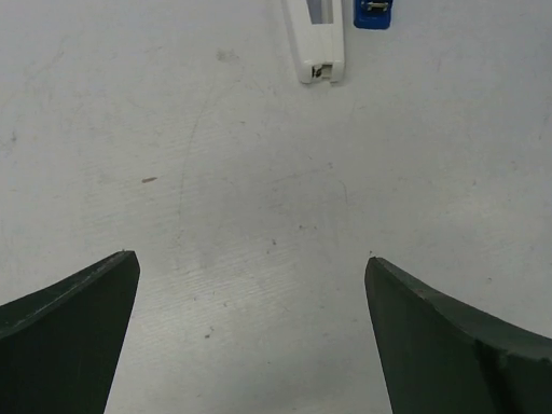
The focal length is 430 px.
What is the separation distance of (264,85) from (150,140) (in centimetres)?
10.7

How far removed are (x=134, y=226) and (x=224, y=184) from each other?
0.08 m

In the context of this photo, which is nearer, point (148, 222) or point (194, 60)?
point (148, 222)

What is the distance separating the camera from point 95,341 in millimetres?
113

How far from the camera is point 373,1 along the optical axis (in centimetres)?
35.6

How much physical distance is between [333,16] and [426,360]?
1.060ft

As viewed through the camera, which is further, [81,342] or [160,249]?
[160,249]

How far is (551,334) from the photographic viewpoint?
12.09 inches

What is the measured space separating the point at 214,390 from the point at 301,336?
7.2 cm

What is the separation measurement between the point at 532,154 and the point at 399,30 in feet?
0.51

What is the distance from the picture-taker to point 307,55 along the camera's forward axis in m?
0.34

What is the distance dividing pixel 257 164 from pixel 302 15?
0.425ft

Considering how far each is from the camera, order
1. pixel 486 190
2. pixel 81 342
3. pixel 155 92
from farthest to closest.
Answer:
pixel 155 92 → pixel 486 190 → pixel 81 342

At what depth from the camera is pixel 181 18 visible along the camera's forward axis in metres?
0.39

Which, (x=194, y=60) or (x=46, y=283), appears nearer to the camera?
(x=46, y=283)

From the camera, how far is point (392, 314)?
116 mm

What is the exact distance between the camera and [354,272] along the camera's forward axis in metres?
0.32

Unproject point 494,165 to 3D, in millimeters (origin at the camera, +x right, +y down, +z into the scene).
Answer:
(175, -33, 344)

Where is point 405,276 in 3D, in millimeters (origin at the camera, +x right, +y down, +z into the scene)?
(36, 19, 118)

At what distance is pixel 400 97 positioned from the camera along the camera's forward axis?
0.36 metres

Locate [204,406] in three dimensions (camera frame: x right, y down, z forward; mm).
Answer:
(-50, 140, 292)

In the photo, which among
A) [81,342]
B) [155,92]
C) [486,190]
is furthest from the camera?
[155,92]

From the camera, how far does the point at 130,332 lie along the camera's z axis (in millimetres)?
306
